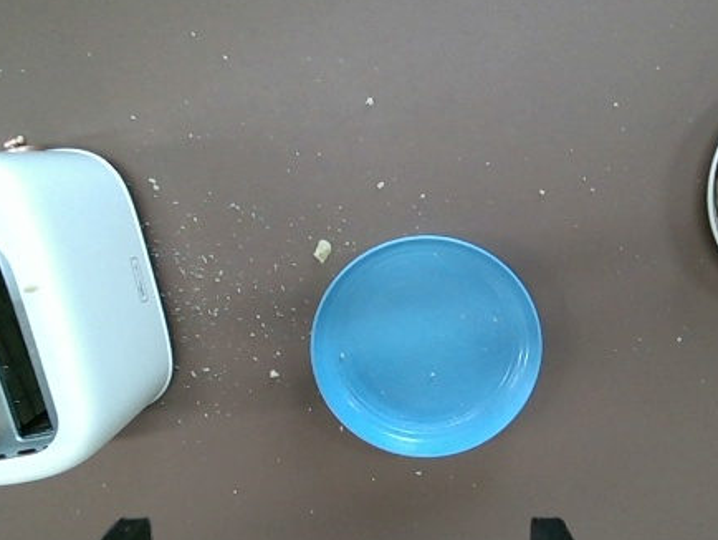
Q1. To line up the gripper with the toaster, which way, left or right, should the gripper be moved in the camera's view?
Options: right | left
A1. left

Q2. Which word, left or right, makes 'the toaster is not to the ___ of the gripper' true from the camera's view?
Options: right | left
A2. right

